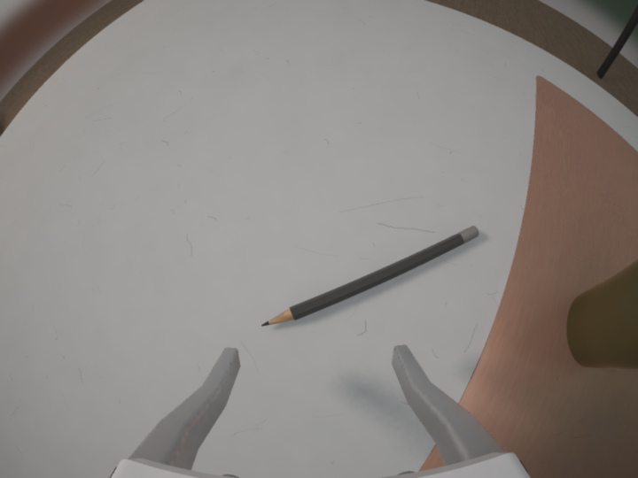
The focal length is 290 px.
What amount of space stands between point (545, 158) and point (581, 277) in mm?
110

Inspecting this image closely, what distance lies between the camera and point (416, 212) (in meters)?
0.182

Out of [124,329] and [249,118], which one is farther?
[249,118]

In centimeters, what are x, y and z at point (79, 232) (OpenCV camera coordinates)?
(-19.8, -0.5, 18.3)

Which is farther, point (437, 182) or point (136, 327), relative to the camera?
point (437, 182)

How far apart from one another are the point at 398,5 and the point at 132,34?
0.420 meters

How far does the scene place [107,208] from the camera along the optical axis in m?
0.191

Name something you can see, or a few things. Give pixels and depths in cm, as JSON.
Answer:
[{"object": "pencil", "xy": [375, 278], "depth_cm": 15.8}]

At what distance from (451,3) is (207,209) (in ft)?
8.501

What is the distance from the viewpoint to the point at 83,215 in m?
0.189

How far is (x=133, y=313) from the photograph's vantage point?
159mm

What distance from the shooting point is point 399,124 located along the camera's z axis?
21.2 cm

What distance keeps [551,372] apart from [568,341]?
0.086ft

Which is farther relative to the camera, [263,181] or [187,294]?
[263,181]

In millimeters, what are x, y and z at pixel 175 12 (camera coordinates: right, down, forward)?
(-239, -377, 339)

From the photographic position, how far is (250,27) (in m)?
0.287

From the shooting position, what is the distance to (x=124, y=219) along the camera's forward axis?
0.609 ft

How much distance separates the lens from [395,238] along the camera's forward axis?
0.175 m
